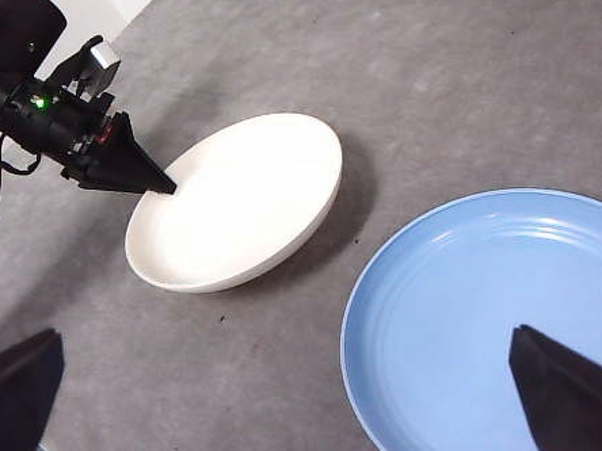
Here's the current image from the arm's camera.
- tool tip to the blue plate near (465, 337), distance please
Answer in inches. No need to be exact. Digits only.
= 11
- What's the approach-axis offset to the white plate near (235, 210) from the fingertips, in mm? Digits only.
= 386
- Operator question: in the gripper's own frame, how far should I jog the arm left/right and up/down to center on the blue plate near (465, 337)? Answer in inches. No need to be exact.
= right by 4, down by 6
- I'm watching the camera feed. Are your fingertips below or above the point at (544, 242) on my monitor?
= Below.
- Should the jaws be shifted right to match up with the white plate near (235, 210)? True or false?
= False.
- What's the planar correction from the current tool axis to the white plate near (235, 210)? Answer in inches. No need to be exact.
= left by 2, down by 5
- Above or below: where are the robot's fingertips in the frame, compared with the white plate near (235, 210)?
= Below.
